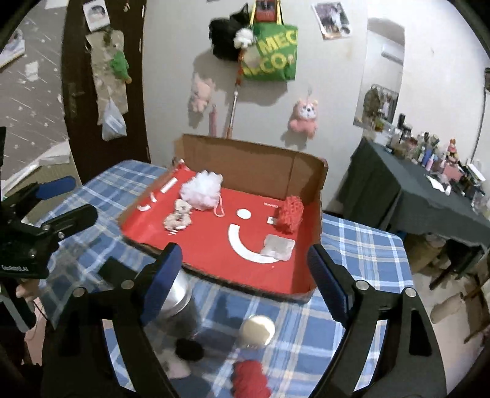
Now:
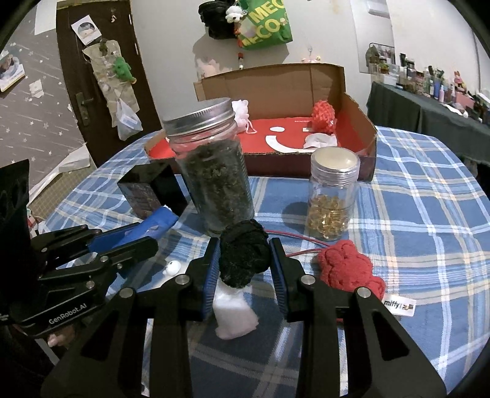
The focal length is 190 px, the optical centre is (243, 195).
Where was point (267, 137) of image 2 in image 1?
[231, 227]
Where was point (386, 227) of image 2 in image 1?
[295, 350]
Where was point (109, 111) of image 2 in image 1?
[97, 108]
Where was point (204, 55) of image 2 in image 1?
[203, 71]
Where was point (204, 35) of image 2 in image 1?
[208, 51]
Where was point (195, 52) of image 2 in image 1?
[195, 65]
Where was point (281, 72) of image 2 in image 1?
[265, 152]
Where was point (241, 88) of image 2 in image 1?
[221, 156]
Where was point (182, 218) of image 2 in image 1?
hidden
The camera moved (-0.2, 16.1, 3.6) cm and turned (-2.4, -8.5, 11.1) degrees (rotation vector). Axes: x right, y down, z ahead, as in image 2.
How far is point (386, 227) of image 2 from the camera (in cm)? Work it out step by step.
In image 1: (295, 350)
Lens distortion: too large to triangulate
Estimated depth ≈ 15.2 cm
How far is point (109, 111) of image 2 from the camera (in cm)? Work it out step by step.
In image 1: (97, 108)
Lens distortion: too large to triangulate
Estimated depth ≈ 108.0 cm
